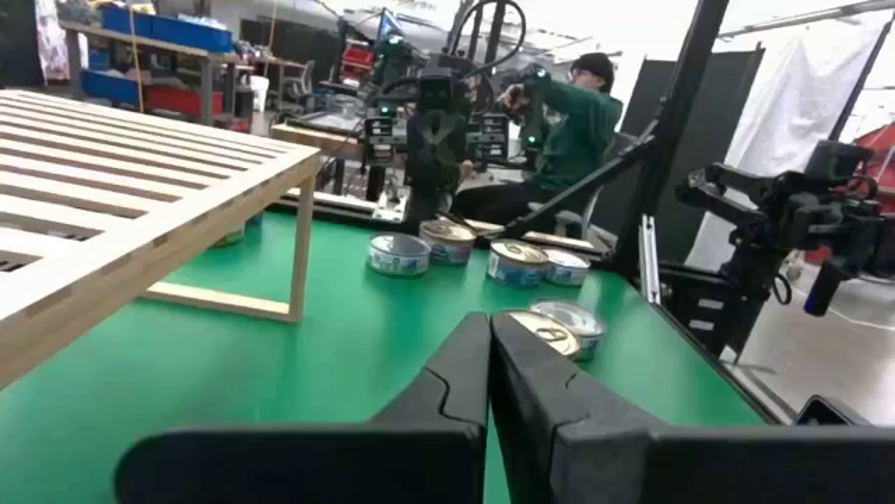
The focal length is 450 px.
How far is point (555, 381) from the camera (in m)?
0.070
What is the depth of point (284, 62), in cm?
408.0
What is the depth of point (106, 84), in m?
3.137
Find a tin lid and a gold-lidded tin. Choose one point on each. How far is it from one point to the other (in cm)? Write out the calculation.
Tin lid: pixel (518, 251), depth ≈ 67.3 cm
Gold-lidded tin: pixel (449, 237), depth ≈ 67.2 cm
Gap in the image plane ≈ 10.4 cm
Depth gap = 67.3 − 67.2 = 0.1 cm
Straight-line distance = √(gap in the image plane² + depth gap²) = √(10.4² + 0.1²) = 10.4 cm
